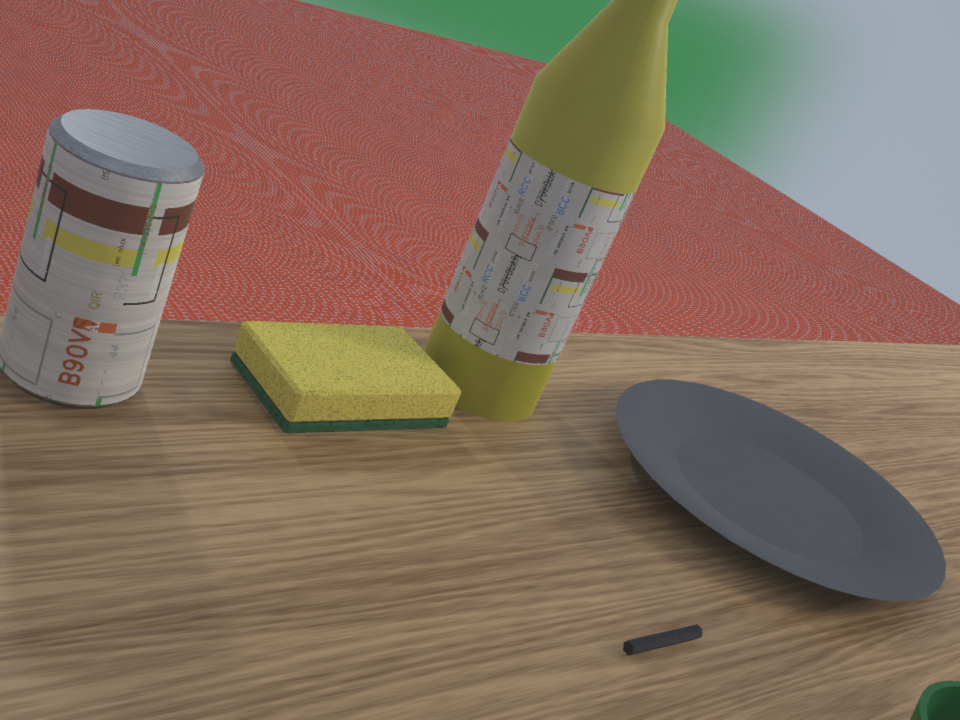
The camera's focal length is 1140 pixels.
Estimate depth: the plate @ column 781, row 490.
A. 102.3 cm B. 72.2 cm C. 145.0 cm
B
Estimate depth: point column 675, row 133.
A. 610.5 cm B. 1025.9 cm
A
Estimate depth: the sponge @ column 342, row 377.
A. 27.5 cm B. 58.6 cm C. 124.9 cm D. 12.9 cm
B
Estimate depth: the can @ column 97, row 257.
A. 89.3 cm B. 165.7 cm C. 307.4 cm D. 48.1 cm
D
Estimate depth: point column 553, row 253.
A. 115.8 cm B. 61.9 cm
B
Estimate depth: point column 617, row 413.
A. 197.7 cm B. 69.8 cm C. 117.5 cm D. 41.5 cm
B
